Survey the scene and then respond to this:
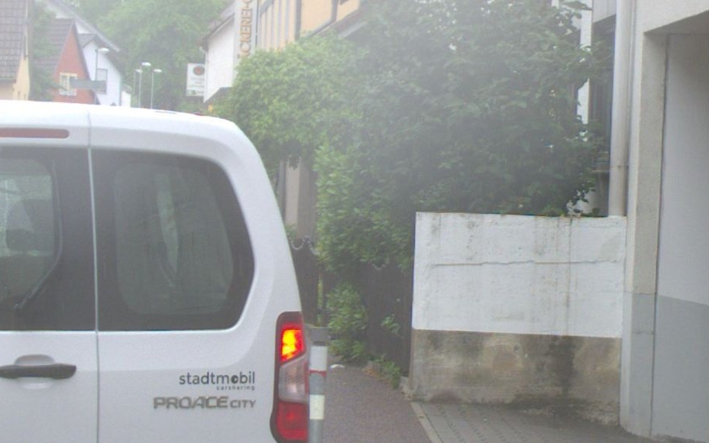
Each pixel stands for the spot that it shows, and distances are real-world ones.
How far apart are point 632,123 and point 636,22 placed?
1.81m

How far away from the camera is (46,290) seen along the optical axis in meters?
7.50

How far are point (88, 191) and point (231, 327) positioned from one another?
1.95 ft

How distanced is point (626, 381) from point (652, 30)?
2508mm

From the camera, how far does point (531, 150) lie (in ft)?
62.3

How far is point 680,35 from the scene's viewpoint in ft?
59.5

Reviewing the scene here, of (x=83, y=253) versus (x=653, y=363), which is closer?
(x=83, y=253)

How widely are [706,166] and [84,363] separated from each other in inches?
449

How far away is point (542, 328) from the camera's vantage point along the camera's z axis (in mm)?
18720

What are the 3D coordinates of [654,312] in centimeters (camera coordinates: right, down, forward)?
(211, 63, 1842)

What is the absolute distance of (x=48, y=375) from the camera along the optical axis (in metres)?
7.48

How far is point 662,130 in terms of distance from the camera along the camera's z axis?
18.4 meters

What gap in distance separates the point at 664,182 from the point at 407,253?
11.8 ft

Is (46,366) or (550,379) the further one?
(550,379)

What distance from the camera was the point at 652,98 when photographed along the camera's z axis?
61.9 ft

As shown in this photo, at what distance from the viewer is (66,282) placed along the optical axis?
750 centimetres

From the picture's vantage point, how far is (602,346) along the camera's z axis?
18.7 meters

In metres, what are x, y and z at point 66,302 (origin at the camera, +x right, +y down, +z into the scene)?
(-0.82, 0.23, 7.47)

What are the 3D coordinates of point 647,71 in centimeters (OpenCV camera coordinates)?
(210, -107, 1884)

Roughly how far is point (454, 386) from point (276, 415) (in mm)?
11042
